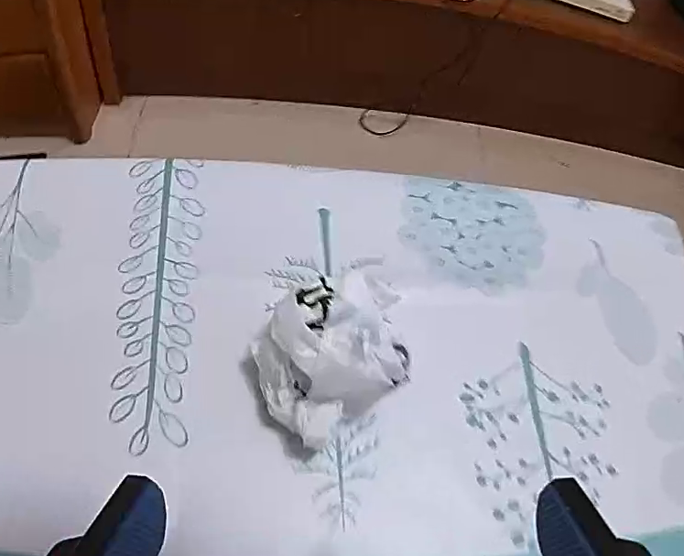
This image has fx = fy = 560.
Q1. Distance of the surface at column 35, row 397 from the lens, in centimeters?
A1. 23.1 centimeters

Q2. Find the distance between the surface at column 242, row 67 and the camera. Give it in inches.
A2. 46.3 inches

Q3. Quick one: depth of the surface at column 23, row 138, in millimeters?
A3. 1151 millimeters

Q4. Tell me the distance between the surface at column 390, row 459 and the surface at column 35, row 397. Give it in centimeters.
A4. 16.8 centimeters

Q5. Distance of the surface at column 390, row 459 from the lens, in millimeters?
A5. 242 millimeters

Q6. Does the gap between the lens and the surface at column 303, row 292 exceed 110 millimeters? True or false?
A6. true

